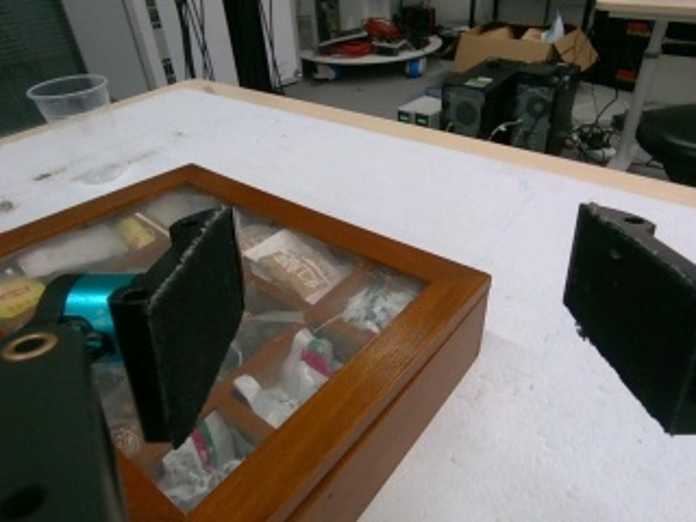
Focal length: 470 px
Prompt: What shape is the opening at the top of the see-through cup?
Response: The opening of the cup is round.

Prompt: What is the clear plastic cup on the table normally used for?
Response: Holding drinks

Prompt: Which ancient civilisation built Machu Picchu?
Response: Machu Picchu was built by the Inca civilisation.

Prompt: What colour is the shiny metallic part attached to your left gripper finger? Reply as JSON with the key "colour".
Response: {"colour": "blue"}

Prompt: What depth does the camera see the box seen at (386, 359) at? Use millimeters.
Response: From where the picture was taken, the box seen at (386, 359) is about 204 mm away.

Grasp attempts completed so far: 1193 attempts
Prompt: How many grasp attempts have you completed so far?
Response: 1193 attempts

